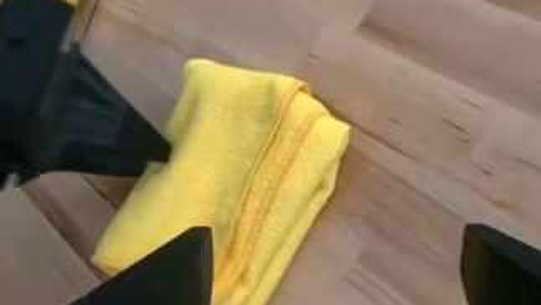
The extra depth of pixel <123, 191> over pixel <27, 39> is 12.4 centimetres.
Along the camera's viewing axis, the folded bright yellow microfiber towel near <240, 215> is 30.2 centimetres out.
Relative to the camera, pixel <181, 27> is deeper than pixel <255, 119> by 8.6 centimetres.
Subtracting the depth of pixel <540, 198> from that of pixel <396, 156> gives 4.2 centimetres.
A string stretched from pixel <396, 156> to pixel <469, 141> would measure 3.8 centimetres.
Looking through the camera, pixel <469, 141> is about 26.8 centimetres away.
